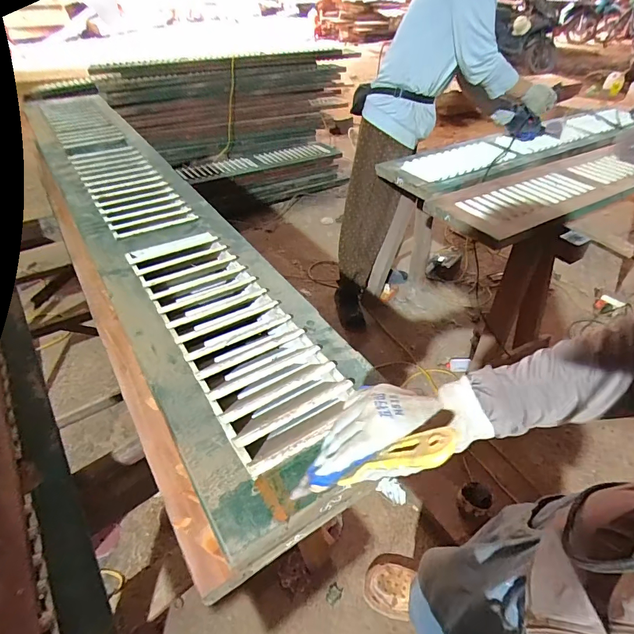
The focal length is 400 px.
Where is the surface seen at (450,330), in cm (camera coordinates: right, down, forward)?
(62.5, 6.4, 187.2)

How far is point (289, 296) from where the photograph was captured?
0.69 meters

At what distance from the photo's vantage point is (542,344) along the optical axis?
1.48m

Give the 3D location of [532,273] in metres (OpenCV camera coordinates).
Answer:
(0.702, -0.141, 1.297)

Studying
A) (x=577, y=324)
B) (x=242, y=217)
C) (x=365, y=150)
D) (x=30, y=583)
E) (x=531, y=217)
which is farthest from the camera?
(x=242, y=217)

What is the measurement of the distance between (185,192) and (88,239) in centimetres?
25.3

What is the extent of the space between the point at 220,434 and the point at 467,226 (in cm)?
93.5

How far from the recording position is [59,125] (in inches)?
48.74

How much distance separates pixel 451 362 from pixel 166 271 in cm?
131.5

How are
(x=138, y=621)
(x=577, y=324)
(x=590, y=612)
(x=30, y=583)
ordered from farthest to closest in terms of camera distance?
(x=577, y=324) → (x=138, y=621) → (x=30, y=583) → (x=590, y=612)

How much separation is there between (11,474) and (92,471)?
0.368 ft

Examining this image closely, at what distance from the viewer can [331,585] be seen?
1.12 m

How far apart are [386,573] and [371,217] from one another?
1220mm

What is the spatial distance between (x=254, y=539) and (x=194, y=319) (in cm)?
35.2

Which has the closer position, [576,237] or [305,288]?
[576,237]

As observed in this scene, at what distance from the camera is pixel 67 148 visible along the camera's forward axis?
113.0cm

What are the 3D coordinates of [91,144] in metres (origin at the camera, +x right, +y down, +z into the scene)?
(-0.650, -0.497, 1.151)

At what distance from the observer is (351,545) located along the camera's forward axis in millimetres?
1184

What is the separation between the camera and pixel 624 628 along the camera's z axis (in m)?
0.23

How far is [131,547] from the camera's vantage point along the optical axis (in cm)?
118.5

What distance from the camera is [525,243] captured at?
48.86 inches

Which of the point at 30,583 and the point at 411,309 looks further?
the point at 411,309

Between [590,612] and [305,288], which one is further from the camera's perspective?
[305,288]
